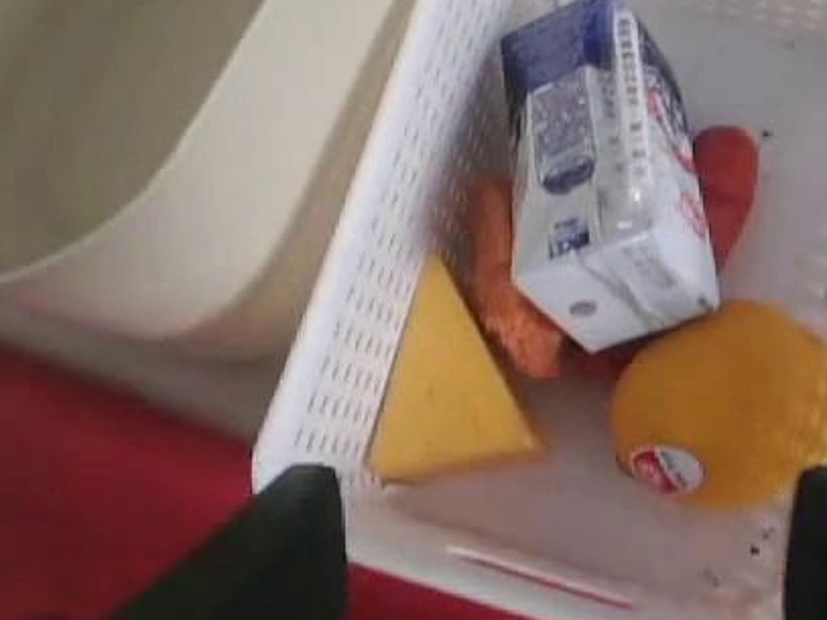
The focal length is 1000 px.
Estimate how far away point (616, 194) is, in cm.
26.8
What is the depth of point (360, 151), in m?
0.29
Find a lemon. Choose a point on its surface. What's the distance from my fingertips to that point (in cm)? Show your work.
Where the fingertips would meet: at (576, 538), depth ≈ 12.0 cm
Lemon: at (726, 409), depth ≈ 26.6 cm
Forward = object depth - fingertip depth = 26.6 - 12.0 = 14.6 cm
Right of the fingertips ≈ 4.2 cm
Down from the fingertips ≈ 0.7 cm
Straight-line distance = √(forward² + right² + down²) = √(14.6² + 4.2² + 0.7²) = 15.2 cm
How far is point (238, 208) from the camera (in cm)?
25.0
